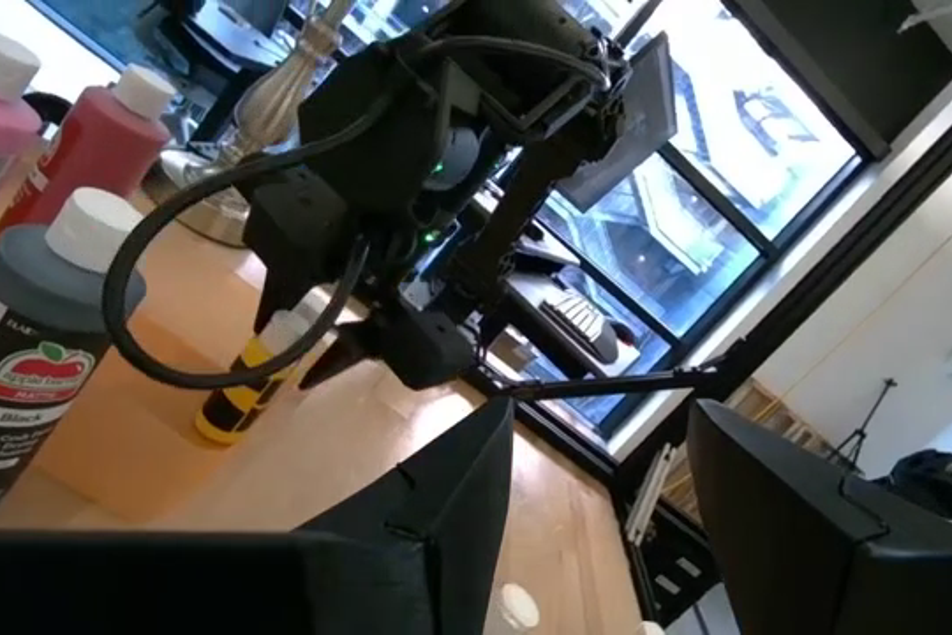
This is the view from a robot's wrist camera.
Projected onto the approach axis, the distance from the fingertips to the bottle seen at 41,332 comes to ten centimetres.
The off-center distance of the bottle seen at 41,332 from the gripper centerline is twenty centimetres to the left.
